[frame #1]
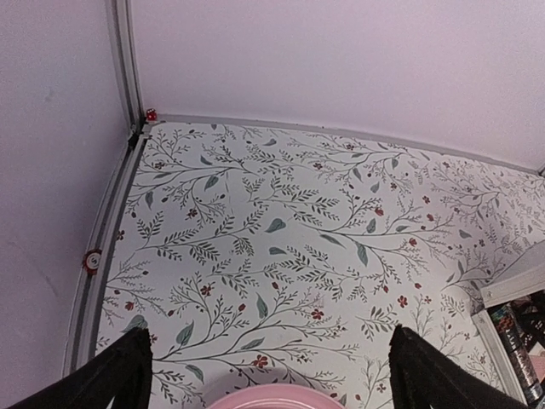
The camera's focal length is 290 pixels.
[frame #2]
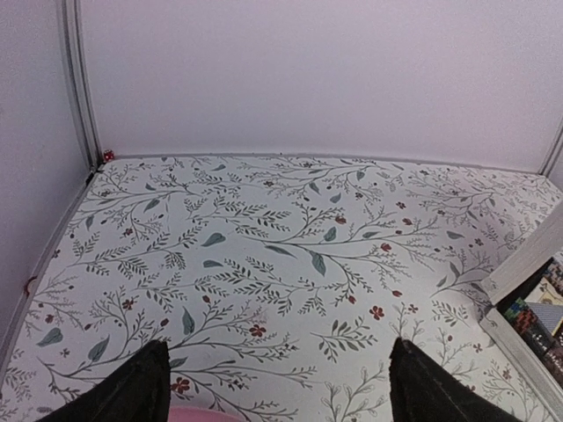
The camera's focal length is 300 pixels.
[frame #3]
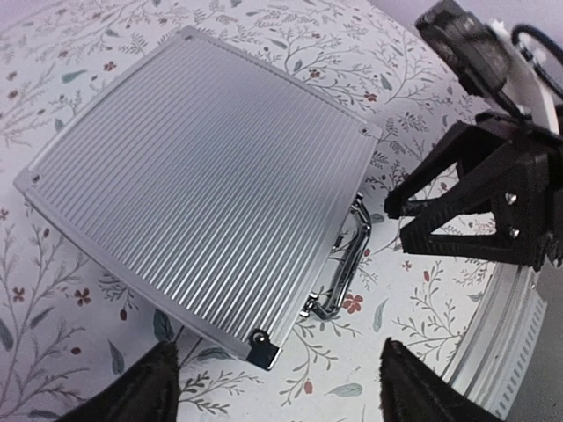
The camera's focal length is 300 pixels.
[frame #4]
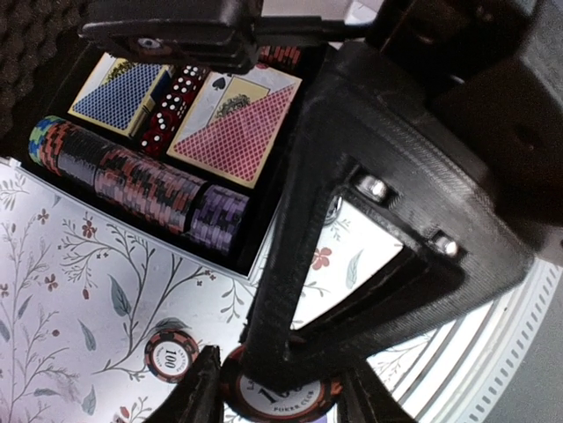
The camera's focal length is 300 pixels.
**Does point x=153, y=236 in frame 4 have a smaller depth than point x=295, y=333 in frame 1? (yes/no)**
Yes.

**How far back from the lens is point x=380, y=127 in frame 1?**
~0.57 m.

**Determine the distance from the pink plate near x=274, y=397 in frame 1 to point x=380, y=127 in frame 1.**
~0.53 m.

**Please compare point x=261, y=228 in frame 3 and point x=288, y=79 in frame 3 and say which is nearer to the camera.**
Point x=261, y=228 in frame 3.

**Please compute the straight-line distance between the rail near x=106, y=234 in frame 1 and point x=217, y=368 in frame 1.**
~0.24 m.

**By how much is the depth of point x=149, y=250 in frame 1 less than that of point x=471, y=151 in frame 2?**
0.26 m.

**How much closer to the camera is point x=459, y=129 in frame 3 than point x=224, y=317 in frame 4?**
0.03 m.

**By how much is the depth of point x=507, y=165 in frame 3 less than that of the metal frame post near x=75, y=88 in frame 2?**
0.31 m.

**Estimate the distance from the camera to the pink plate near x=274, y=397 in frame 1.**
~0.25 m.

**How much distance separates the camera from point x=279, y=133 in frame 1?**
~0.52 m.

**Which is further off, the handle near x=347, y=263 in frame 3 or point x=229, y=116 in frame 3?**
The handle near x=347, y=263 in frame 3.

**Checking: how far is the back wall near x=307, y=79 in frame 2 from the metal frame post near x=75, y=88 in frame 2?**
~0.42 m.

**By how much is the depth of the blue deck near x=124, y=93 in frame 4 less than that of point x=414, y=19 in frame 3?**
0.29 m.

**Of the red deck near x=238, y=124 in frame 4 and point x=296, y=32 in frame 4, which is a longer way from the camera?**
The red deck near x=238, y=124 in frame 4.

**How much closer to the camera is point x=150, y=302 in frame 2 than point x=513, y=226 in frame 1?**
0.20 m.

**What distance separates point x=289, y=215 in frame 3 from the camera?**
~0.18 m.

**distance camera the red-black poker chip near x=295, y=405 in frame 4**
~0.08 m.

